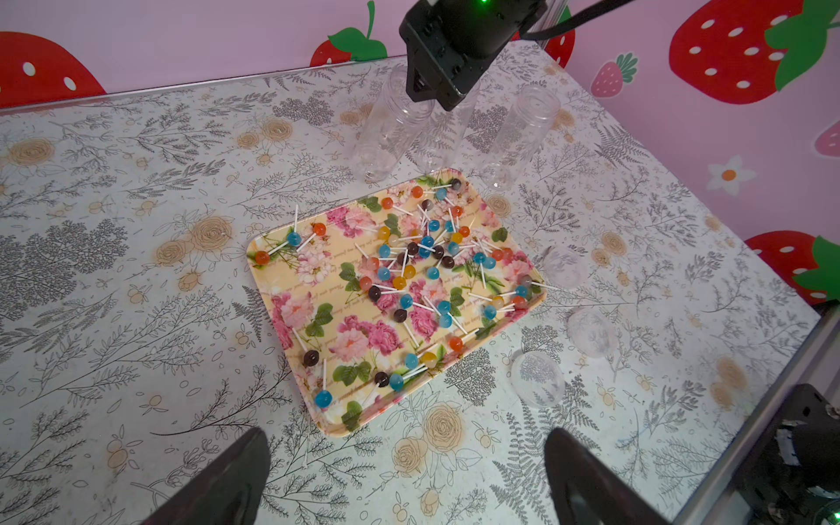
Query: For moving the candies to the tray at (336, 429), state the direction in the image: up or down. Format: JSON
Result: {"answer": "down"}
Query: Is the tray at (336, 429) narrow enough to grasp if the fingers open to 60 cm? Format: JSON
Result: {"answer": true}
